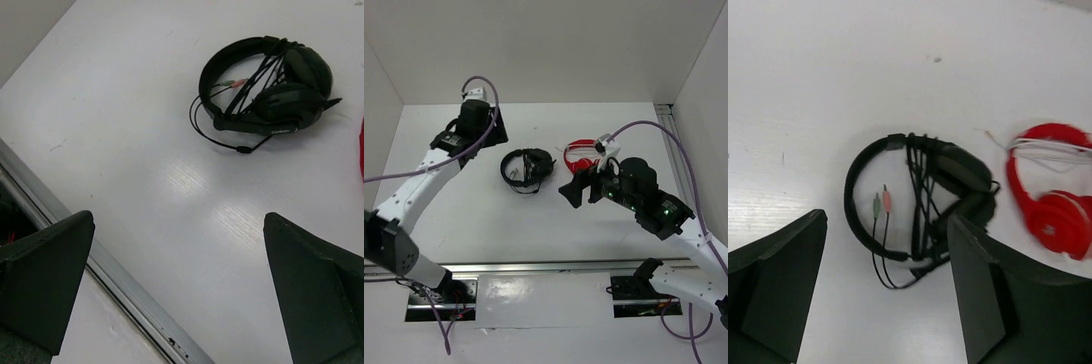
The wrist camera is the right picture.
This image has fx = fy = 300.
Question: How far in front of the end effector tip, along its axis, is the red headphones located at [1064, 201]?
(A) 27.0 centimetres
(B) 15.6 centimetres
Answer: (B)

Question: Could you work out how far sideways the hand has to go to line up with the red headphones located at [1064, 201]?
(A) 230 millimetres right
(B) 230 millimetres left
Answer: (A)

